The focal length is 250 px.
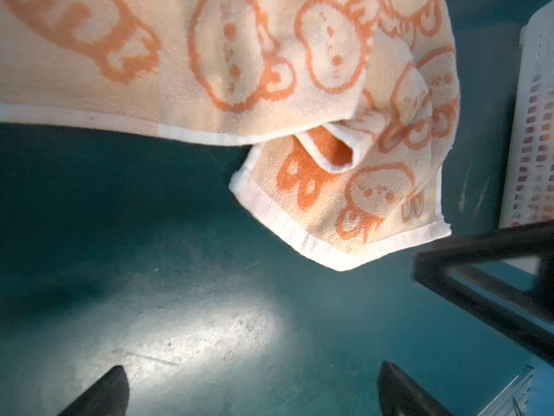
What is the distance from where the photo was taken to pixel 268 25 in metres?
0.132

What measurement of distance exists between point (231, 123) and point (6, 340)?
138mm

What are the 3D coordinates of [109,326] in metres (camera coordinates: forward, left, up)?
(0.117, 0.086, -0.056)

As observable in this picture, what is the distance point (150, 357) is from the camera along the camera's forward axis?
130mm

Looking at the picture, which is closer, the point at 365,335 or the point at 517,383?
the point at 365,335

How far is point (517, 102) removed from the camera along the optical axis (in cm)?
32.1

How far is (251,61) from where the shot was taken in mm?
128

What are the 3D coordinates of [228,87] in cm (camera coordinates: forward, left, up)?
(12.8, 2.5, 5.8)

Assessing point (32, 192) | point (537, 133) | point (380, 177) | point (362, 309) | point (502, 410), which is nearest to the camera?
point (32, 192)

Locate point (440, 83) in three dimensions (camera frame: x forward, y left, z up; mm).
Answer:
(211, -126, 90)

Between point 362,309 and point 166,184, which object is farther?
point 362,309

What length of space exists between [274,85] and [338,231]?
0.327 ft

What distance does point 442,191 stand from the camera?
0.910ft

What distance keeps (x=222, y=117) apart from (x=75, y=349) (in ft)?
0.427

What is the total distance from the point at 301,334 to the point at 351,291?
0.188 ft

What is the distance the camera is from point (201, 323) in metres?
0.145

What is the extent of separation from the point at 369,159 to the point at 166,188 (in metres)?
0.139

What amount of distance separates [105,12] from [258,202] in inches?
4.23

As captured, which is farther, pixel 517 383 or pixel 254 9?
pixel 517 383

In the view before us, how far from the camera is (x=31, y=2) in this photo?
0.291 ft

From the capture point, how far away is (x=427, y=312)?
294mm

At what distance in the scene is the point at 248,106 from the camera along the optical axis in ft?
0.433

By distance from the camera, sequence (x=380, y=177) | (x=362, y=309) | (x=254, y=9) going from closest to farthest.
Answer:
1. (x=254, y=9)
2. (x=380, y=177)
3. (x=362, y=309)
